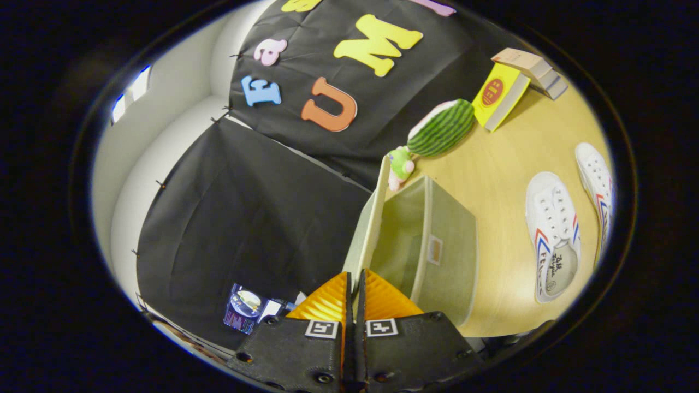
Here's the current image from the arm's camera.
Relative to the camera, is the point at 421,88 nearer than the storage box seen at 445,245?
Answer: No.
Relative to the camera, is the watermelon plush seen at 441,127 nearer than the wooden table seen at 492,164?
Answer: No.
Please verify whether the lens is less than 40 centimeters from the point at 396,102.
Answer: No.
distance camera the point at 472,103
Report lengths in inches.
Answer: I'd estimate 16.0 inches.
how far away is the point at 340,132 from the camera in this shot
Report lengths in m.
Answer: Estimated at 0.857 meters.
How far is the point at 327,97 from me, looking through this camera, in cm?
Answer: Roughly 70.5 centimeters.
